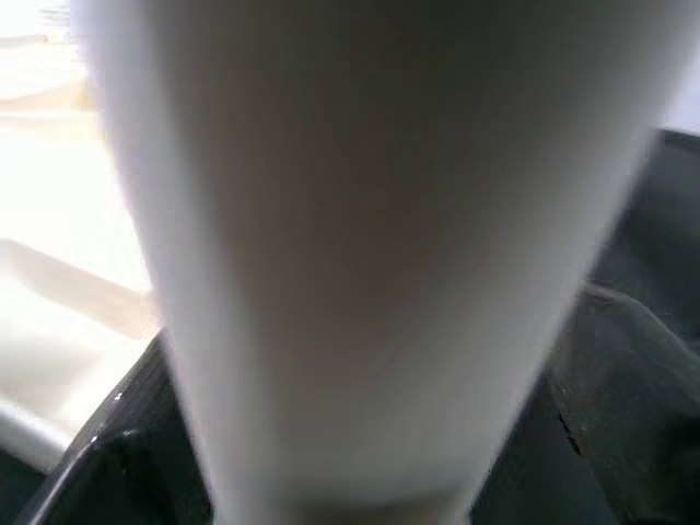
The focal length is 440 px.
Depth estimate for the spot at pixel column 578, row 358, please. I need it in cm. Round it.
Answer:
7cm, roughly.
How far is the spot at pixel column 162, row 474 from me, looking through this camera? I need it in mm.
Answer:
That's 60mm.
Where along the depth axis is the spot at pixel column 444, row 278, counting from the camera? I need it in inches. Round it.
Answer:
Approximately 2in.
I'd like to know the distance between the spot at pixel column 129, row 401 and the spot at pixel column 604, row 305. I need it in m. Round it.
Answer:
The distance is about 0.07m.
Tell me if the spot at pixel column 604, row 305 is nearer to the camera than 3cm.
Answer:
nope
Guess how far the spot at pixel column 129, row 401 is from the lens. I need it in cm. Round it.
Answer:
The spot at pixel column 129, row 401 sits about 6cm away.
